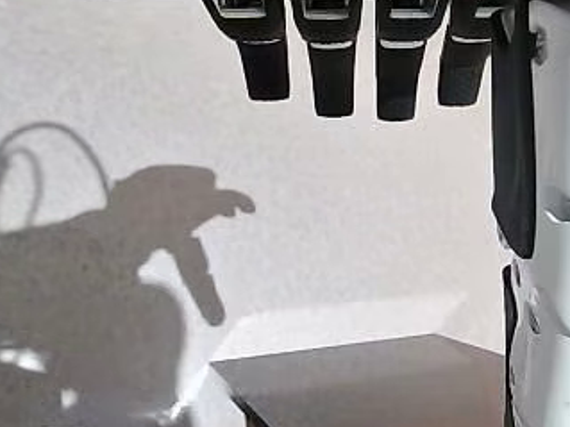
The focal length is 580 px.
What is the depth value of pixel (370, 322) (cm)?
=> 63.3 centimeters.
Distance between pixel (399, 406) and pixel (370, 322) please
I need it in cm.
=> 22.5 centimeters.
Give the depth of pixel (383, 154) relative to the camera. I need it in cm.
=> 67.9 centimeters.
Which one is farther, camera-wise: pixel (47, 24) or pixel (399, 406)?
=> Pixel (47, 24).
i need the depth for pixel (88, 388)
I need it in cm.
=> 54.5 centimeters.
